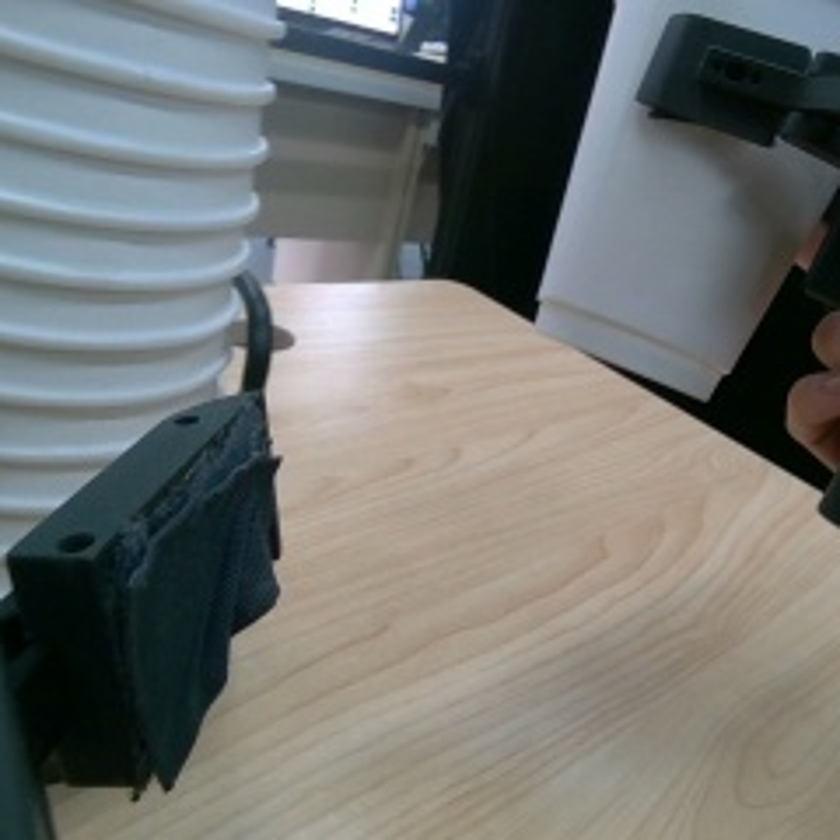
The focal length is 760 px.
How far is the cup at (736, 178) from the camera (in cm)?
20.9
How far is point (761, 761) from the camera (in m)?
0.28
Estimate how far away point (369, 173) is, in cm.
191.6
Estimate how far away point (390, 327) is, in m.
0.57
